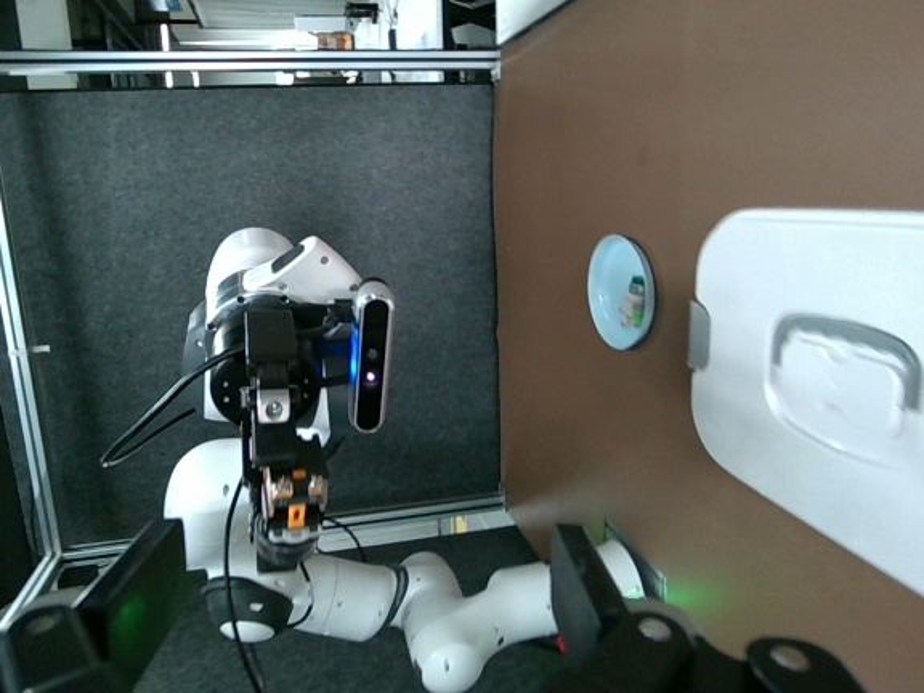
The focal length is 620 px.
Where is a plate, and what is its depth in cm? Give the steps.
Location: (623, 291)
Edges: (621, 236), (621, 348)
Apparent size = 348 − 236 = 112 px
Physical size ≈ 18.2 cm
Depth = focal length × physical size / apparent size = 620 × 18.2 / 112 = 100.8 cm
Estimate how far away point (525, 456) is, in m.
1.55
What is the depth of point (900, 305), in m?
0.39
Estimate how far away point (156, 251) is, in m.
1.54
